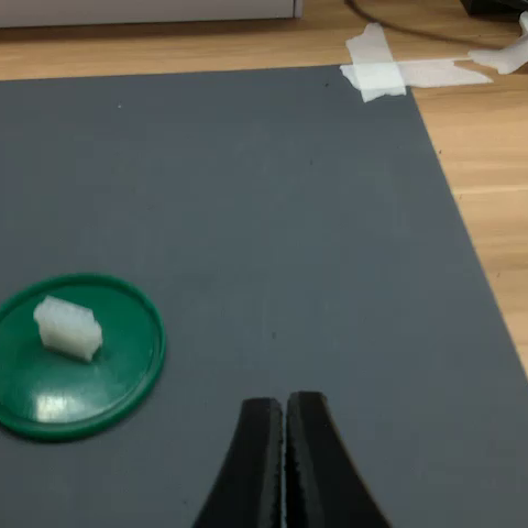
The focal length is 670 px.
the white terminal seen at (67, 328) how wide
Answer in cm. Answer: Approx. 2.2 cm
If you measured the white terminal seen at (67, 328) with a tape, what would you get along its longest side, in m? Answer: Approx. 0.032 m
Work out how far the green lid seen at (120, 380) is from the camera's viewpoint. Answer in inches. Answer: Approx. 11.6 in
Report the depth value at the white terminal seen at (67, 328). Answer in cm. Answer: Approx. 29.5 cm
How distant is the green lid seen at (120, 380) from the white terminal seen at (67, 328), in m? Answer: Approx. 0.032 m
